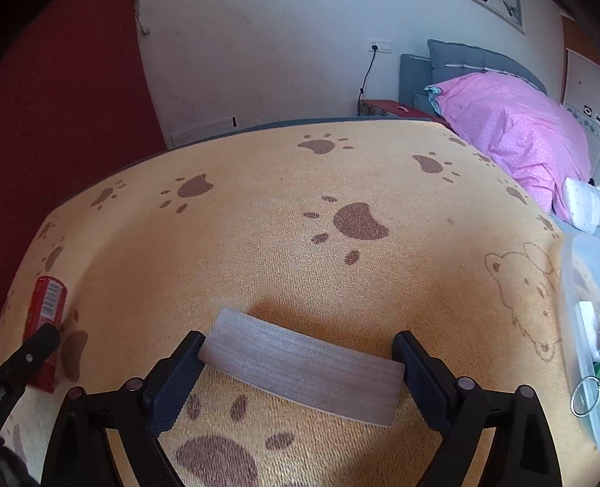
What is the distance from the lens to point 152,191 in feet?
0.79

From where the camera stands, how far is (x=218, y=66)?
1.06 metres

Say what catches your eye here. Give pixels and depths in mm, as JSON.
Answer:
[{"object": "orange paw-print cloth", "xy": [261, 263], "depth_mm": 158}, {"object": "flat grey wood-grain board", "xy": [300, 371], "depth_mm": 92}]

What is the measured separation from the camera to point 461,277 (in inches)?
5.52

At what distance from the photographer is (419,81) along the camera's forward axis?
1.20m

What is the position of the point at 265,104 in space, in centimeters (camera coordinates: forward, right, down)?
(130.0, -20.5, -84.9)

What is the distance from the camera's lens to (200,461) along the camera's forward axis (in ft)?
0.25

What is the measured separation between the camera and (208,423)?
9.0 cm

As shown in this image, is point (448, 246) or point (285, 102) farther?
point (285, 102)

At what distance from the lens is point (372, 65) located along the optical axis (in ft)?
3.98

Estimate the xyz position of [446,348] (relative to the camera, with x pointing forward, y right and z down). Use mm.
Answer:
(109, 82, 57)

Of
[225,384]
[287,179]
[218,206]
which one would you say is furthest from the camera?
[287,179]

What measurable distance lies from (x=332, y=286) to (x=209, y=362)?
82 mm

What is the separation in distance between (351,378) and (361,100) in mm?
1549

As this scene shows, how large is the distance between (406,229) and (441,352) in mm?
95

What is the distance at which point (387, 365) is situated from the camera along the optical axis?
92 mm

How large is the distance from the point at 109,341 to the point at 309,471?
0.15m

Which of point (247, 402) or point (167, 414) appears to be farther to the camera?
point (247, 402)
